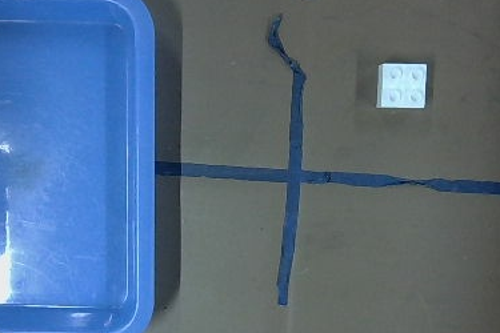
the white block @ 400,91 width, estimated	3.5 cm.
the white block @ 400,91 z-depth	44.8 cm.
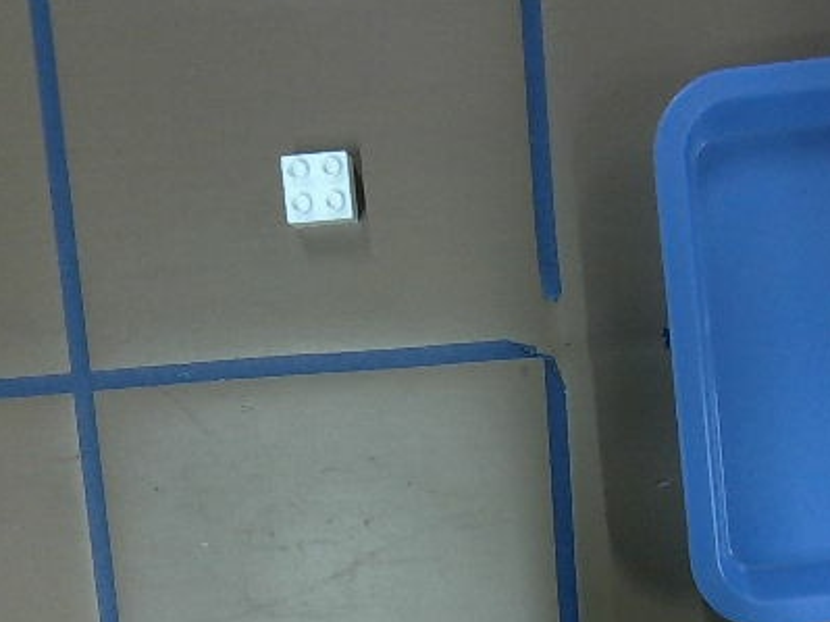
the white block @ 317,177 z-depth	46.6 cm.
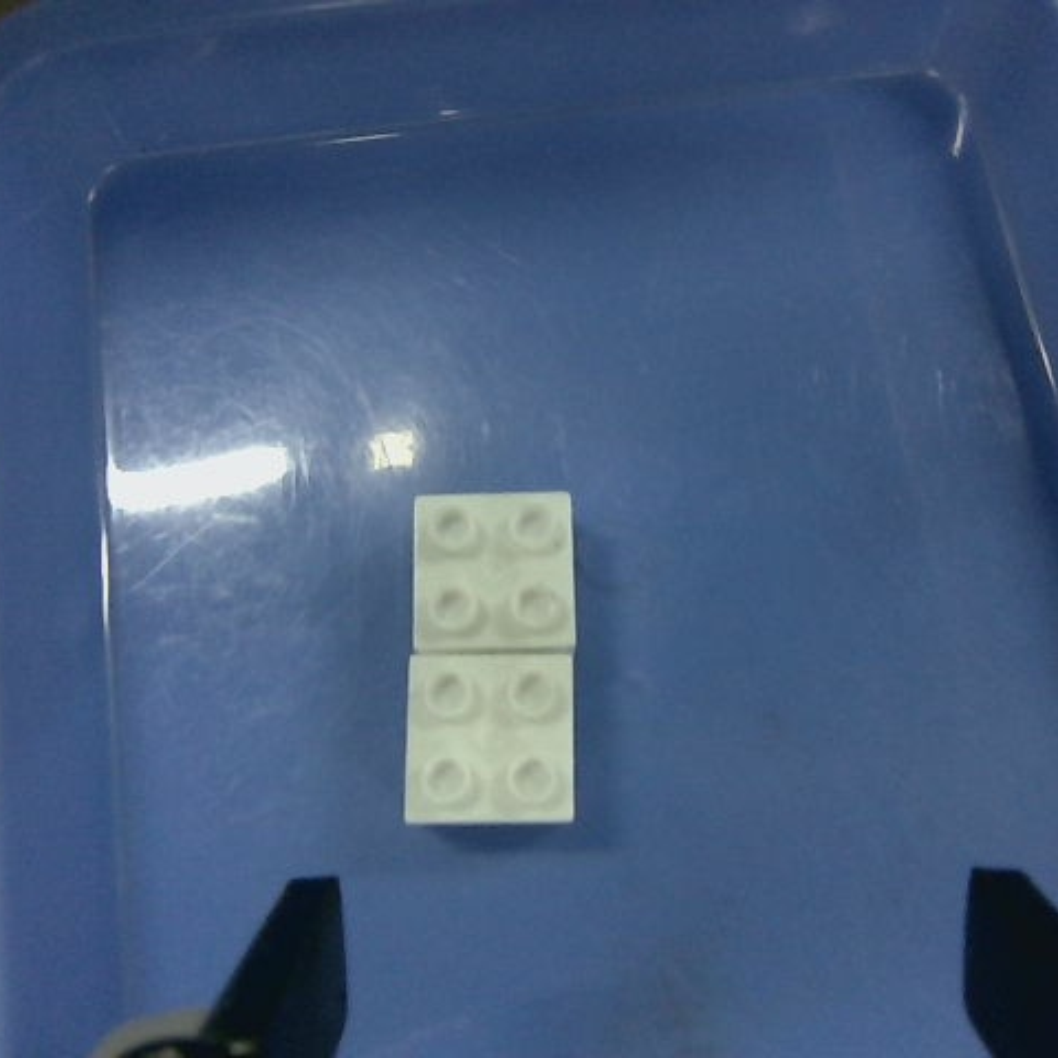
the tray @ 829,287 z-depth	24.3 cm.
